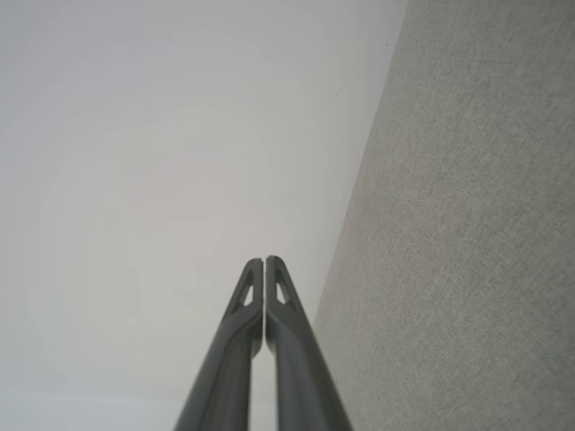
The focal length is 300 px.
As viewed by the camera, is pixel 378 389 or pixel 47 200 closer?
pixel 378 389

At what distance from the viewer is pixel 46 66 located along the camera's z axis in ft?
1.324

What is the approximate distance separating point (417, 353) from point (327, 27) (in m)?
0.451

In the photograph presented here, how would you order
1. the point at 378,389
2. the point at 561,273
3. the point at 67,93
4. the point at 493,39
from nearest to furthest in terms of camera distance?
1. the point at 561,273
2. the point at 493,39
3. the point at 378,389
4. the point at 67,93

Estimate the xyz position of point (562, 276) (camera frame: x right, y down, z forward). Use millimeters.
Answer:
(120, 27, 137)

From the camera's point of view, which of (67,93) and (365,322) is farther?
(67,93)

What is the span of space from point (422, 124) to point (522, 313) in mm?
158

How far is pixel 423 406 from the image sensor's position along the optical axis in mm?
219

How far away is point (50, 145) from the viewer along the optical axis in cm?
44.9

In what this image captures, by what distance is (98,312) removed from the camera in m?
0.593

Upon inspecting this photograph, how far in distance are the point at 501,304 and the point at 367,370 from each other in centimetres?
18.1

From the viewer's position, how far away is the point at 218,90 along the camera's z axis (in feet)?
1.520

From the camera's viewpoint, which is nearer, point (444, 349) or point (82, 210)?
point (444, 349)

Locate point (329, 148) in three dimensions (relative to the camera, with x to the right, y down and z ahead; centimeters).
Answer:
(7.2, -11.8, 52.7)

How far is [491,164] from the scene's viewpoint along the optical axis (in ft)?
0.585

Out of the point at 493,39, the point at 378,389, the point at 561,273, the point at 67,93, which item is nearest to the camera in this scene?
the point at 561,273

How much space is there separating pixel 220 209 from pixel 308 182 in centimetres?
17.1

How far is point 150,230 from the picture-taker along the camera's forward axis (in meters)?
0.541

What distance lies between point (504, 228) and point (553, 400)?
0.266ft

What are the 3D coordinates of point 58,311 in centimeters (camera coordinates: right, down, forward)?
(-48.2, 20.4, 57.4)

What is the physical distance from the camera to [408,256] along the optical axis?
250mm

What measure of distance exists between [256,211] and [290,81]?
0.232 meters

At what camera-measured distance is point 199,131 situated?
1.589 feet
